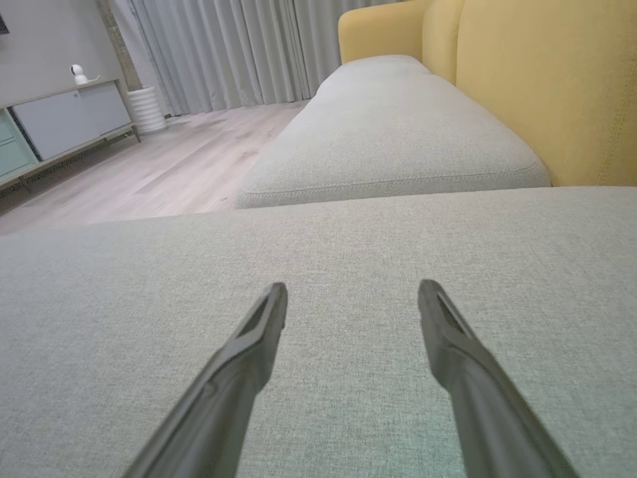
Is the spot at column 23, row 76 at less than 160 cm from the camera? True or false?
False.
Is the spot at column 355, row 330 at less than 50 cm from the camera? True or false?
True.
Is the spot at column 202, row 419 at less than 5 cm from the camera? True or false?
False.
Is the spot at column 594, row 178 at less than 80 cm from the camera? True or false?
True.
Is the spot at column 398, row 264 at less than 10 cm from the camera? True or false?
False.
